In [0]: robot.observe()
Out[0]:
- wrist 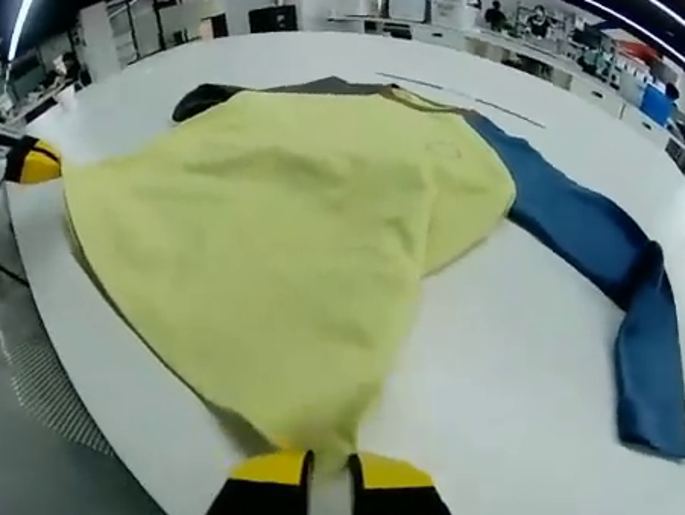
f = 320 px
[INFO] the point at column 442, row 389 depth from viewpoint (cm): 12.9
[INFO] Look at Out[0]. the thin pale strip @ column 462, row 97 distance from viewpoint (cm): 42.3
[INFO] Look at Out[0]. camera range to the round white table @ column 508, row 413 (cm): 12.0
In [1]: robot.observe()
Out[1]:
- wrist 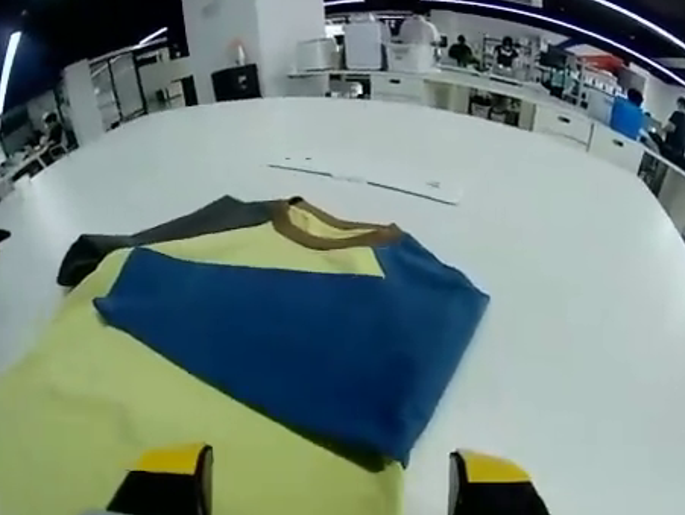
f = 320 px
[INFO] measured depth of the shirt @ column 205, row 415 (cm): 16.6
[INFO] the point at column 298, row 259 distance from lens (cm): 28.2
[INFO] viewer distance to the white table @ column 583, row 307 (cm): 23.0
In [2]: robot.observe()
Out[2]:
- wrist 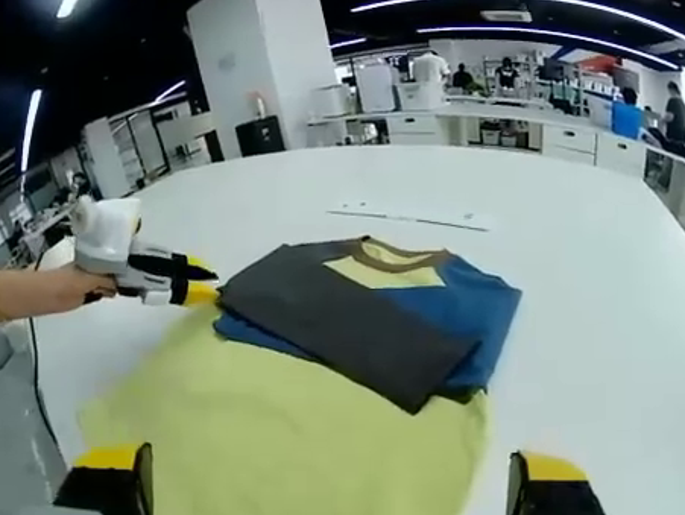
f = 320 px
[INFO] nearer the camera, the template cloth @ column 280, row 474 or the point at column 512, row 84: template cloth @ column 280, row 474
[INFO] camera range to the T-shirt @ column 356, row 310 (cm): 33.2
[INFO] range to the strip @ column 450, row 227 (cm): 47.9
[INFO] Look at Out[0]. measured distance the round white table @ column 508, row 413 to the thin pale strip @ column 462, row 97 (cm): 45.0
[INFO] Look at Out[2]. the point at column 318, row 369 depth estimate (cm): 27.3
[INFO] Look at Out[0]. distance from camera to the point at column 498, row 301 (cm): 16.3
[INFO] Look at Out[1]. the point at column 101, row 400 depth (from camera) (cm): 16.6
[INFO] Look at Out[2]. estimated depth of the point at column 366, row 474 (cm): 17.9
